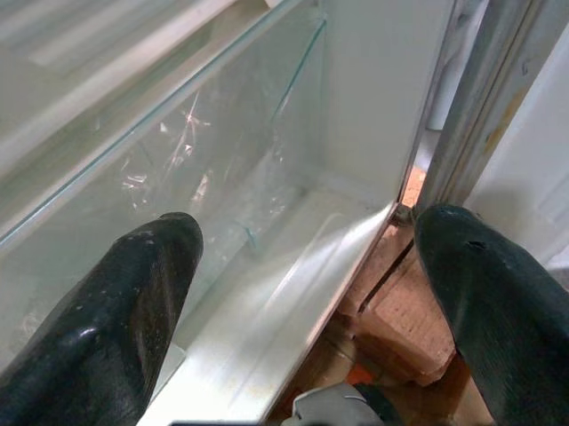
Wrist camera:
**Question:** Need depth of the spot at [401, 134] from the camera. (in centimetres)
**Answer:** 32.3 cm.

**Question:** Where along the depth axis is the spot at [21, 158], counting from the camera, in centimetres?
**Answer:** 11.9 cm.

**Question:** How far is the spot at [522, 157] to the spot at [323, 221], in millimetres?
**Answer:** 185 mm.

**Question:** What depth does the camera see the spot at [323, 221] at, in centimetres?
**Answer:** 38.1 cm.

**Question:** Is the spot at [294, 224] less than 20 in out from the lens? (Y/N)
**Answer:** Y.

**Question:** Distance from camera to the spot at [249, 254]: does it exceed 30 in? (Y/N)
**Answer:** N.

